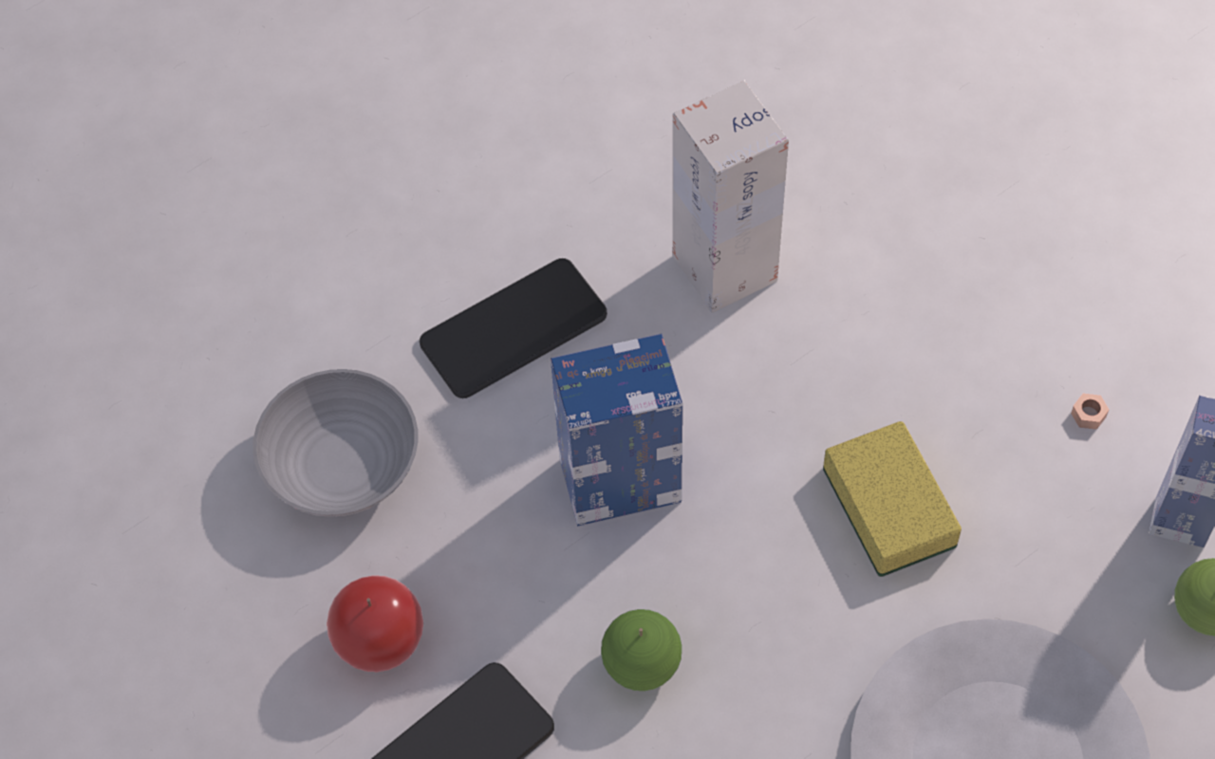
Straight-line distance, point x=395, y=632 to the nut at x=1092, y=403: 0.61m.
The distance between the lens and the nut at x=1092, y=403 is 1.84m.
Point x=437, y=352 has a depth from the camera of 1.87m.
